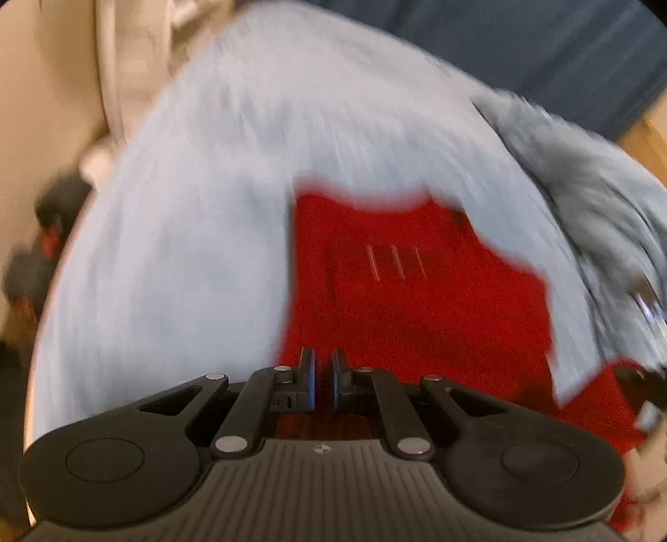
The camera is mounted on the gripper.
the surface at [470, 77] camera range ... 38.8 inches.
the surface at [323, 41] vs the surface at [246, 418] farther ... The surface at [323, 41].
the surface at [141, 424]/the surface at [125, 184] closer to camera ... The surface at [141, 424].
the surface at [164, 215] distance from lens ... 12.5 inches.
